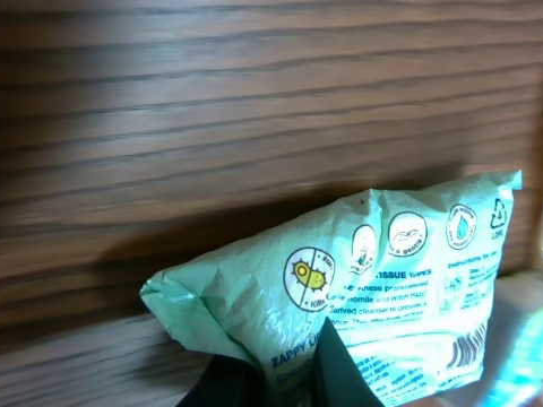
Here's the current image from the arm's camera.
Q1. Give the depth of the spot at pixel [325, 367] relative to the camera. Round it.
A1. Looks like 3 in.

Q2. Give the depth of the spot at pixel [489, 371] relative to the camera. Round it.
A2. Looks like 7 in.

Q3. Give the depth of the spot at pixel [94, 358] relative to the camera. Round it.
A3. Looks like 4 in.

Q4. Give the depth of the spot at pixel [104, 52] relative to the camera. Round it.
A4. Looks like 3 in.

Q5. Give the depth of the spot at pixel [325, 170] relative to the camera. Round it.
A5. Looks like 4 in.

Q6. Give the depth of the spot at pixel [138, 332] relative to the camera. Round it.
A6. Looks like 4 in.

